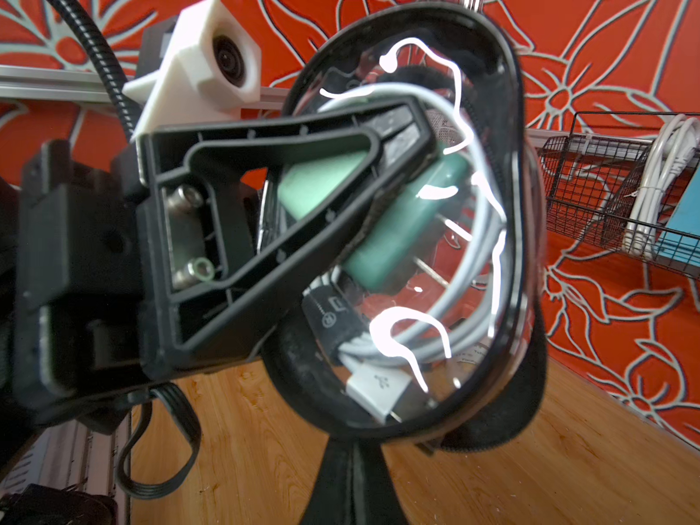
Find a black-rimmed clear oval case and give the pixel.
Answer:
(401, 254)

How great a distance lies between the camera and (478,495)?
385 millimetres

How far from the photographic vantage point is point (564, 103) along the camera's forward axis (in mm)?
526

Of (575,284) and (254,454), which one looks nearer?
(254,454)

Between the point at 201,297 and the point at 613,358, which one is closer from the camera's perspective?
the point at 201,297

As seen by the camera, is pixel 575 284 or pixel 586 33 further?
pixel 575 284

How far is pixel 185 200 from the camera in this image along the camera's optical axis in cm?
8.6

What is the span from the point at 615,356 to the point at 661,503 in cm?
22.4

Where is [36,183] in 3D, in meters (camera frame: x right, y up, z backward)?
(-0.087, 0.021, -0.082)

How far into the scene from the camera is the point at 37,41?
12.67 inches

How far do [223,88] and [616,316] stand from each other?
69.9cm

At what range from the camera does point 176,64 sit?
118mm

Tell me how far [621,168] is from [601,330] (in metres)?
0.28

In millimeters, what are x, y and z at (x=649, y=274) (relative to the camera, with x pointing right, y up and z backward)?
(502, -19, -487)

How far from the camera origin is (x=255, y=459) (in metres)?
0.41

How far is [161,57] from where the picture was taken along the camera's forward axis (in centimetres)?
12.3

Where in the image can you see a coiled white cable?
[401,350]

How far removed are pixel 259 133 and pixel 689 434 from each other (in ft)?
2.52

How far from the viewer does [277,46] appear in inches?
17.88
